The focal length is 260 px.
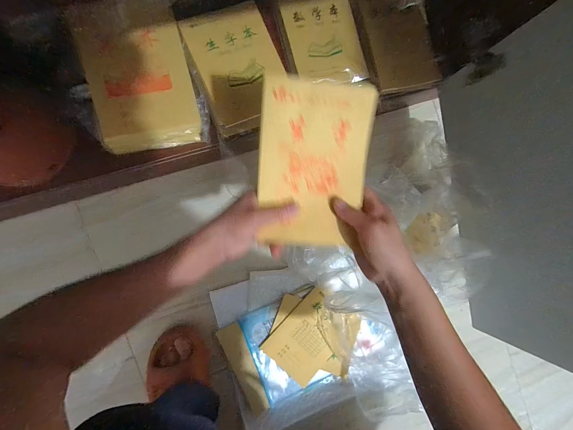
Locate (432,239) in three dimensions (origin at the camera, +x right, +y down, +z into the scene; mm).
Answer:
(314, 54, 553)

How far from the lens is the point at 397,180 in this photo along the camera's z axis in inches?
17.74

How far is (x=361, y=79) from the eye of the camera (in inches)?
17.74

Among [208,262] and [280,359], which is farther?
[280,359]

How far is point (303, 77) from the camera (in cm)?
44.5

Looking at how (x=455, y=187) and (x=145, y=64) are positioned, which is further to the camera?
(x=455, y=187)

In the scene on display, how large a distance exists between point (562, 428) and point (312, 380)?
5.816 ft

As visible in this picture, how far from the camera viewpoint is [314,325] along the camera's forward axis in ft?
1.768

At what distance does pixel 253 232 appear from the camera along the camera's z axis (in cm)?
31.5

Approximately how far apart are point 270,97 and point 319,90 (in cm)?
5.5

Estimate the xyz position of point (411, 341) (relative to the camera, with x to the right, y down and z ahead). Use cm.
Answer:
(13.8, 14.0, 28.4)

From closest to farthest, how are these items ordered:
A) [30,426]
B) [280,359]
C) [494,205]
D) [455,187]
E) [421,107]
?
[30,426] → [494,205] → [455,187] → [280,359] → [421,107]

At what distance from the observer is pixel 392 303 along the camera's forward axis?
0.295 metres

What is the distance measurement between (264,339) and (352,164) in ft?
1.310

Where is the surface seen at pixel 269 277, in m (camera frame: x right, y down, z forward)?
(-0.034, 0.128, 0.527)

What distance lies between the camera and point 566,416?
130.2cm

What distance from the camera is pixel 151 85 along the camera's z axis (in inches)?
14.41

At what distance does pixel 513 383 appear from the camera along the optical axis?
0.657 metres

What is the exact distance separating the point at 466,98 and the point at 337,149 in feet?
1.069

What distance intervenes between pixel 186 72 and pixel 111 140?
14.7 cm

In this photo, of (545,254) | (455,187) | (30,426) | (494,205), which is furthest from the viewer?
(455,187)

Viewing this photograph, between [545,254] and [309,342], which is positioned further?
[309,342]

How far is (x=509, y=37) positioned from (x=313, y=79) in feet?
0.958
